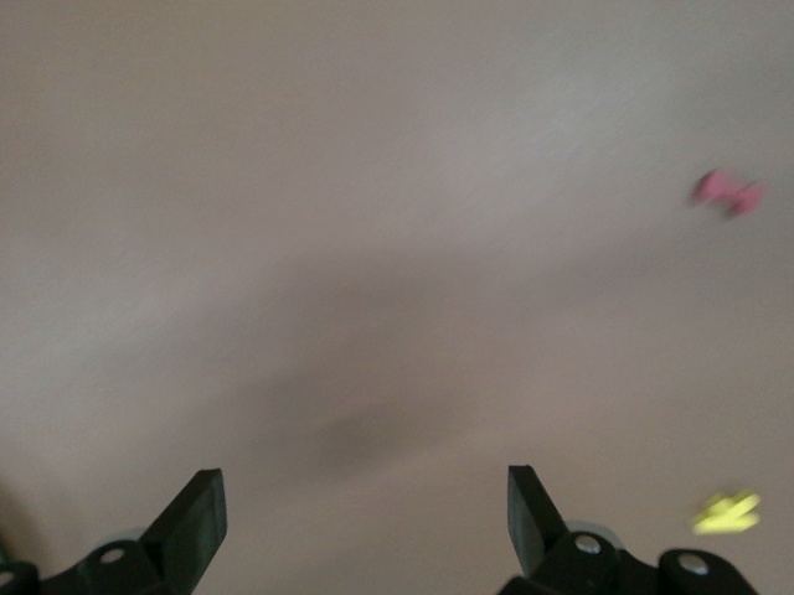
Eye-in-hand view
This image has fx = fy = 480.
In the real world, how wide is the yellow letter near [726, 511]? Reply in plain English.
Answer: I'd say 0.039 meters.
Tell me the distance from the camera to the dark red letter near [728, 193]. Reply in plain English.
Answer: Estimated at 0.288 meters.
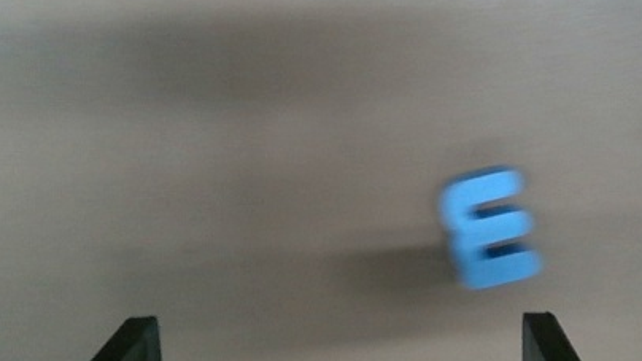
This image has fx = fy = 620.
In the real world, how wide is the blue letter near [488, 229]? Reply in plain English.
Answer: I'd say 0.028 meters.
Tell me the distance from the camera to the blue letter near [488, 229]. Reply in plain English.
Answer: Estimated at 0.195 meters.
